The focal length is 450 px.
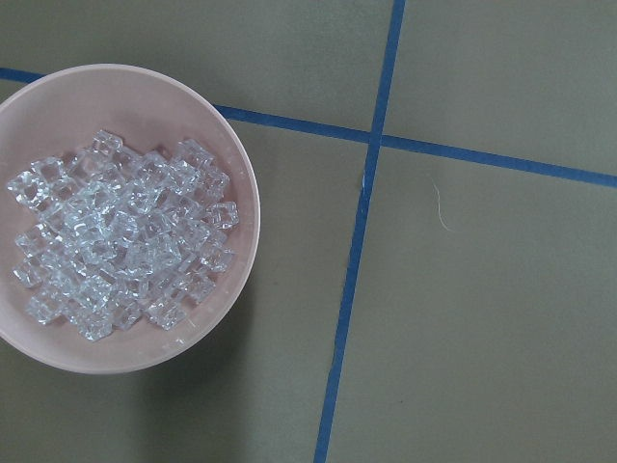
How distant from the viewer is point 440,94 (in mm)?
394

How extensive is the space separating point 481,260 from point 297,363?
0.183m

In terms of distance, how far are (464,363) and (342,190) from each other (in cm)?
18.3

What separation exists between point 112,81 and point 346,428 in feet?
1.077

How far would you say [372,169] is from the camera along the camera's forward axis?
1.280 ft

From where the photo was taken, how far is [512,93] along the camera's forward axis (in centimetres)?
39.5

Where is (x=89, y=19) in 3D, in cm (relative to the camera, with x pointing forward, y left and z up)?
(39.0, 19.4, 18.5)

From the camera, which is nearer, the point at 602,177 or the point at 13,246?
the point at 13,246

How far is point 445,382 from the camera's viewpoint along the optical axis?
38.6 centimetres

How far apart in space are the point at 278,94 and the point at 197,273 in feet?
0.557

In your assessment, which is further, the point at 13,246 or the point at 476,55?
the point at 476,55

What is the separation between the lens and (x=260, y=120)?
1.274 ft

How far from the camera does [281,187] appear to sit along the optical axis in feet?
1.272

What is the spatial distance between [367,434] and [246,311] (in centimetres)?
14.9

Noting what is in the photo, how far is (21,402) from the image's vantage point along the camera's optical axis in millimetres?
377

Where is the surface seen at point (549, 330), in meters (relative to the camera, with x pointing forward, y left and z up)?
(0.389, -0.209, -0.088)

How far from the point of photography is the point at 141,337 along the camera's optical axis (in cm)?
33.5

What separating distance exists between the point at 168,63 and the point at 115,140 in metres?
0.088

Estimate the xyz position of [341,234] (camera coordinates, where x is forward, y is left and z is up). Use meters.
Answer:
(0.388, -0.028, -0.004)

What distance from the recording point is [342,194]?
0.389 meters
